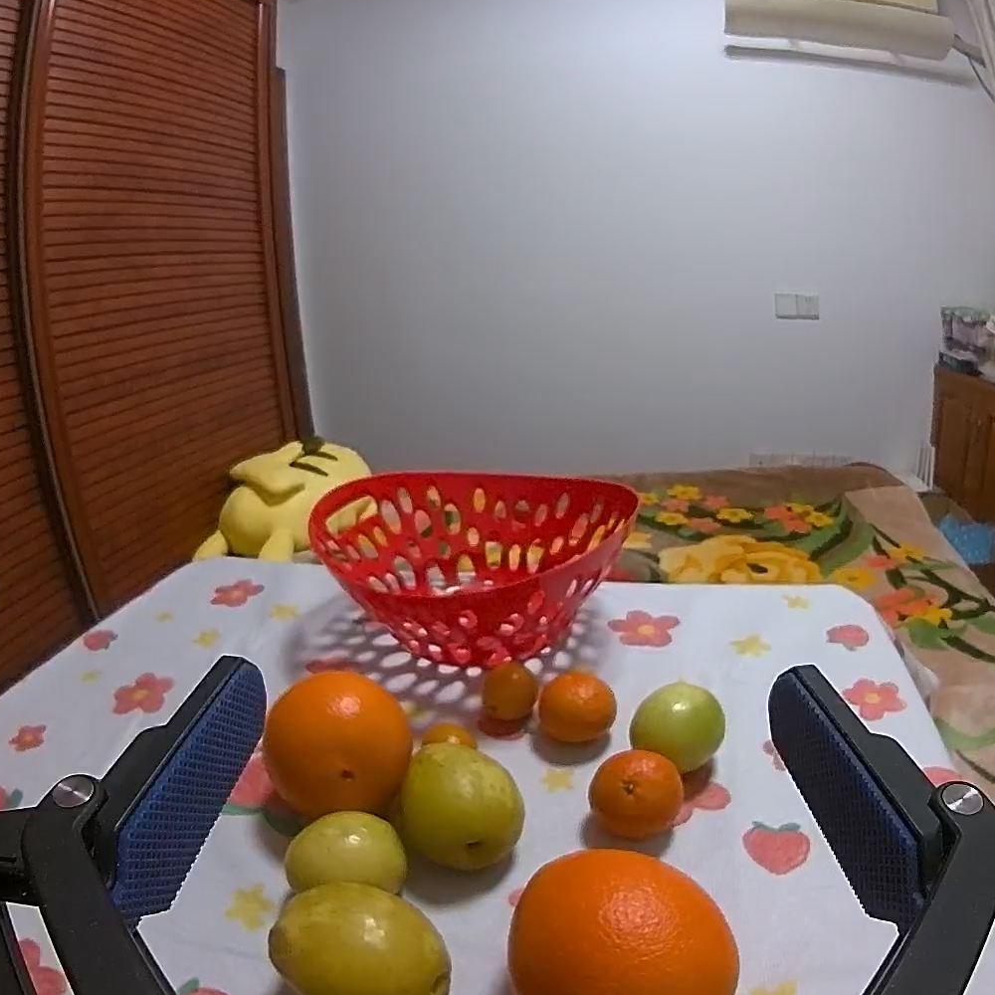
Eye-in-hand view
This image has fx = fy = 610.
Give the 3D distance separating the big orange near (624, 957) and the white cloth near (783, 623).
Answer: 34.9cm
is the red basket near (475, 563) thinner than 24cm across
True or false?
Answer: True
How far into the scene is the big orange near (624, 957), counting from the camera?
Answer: 14.0cm
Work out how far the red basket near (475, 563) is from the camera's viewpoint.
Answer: 54.4cm
